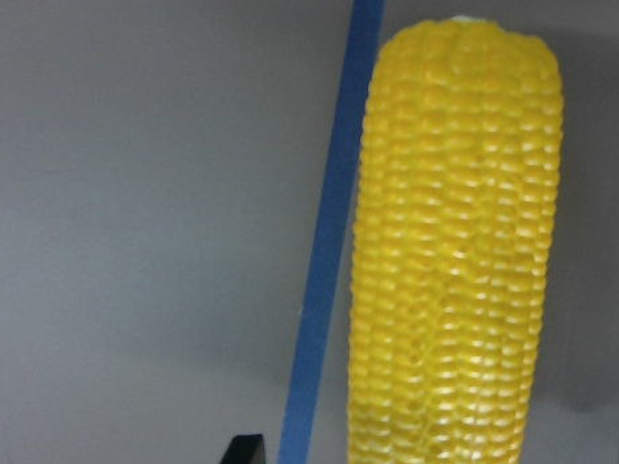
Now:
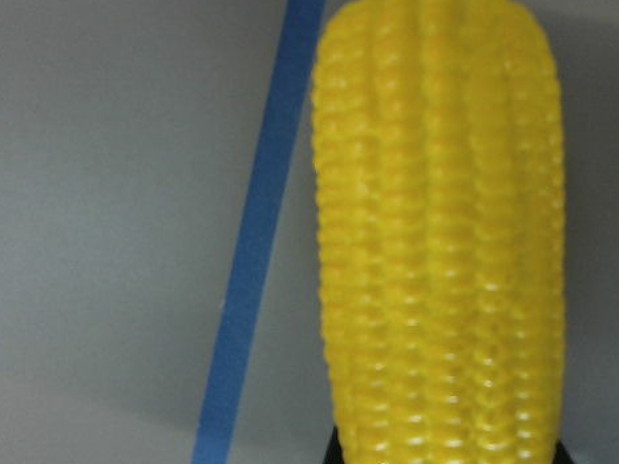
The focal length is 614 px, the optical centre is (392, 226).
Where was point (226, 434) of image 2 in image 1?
[308, 420]
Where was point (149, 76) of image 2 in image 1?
[232, 124]
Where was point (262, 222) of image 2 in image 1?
[330, 241]
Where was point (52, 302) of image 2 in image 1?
[160, 315]
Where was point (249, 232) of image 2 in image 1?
[320, 249]
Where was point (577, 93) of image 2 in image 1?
[591, 119]
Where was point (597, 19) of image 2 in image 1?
[605, 55]
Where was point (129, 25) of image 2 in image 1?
[214, 84]
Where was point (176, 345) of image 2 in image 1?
[263, 346]
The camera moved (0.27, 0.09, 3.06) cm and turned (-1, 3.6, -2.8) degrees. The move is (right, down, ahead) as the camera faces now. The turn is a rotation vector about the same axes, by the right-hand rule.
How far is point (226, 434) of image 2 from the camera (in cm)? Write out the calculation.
Same point in image 1: (308, 420)
Lens distortion: small
Without the rotation = (308, 420) rotated by (1, -3.6, 2.8) degrees = (260, 405)
Disparity in x = 260 − 226 = 34 px
Pixels from centre = 260 − 392 = -132 px
Depth = (focal length × move right − pixels from centre × move ahead) ÷ disparity = (614 × 0.27 − (-132) × 3.06) ÷ 34 = (165.78 − (-403.92)) ÷ 34 = 569.7 ÷ 34 = 16.8 cm
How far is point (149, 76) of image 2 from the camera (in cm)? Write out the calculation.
Same point in image 1: (232, 124)
Lens distortion: small
Without the rotation = (232, 124) rotated by (1, -3.6, 2.8) degrees = (195, 102)
Disparity in x = 195 − 149 = 46 px
Pixels from centre = 195 − 392 = -197 px
Depth = (focal length × move right − pixels from centre × move ahead) ÷ disparity = (614 × 0.27 − (-197) × 3.06) ÷ 46 = (165.78 − (-602.82)) ÷ 46 = 768.6 ÷ 46 = 16.7 cm
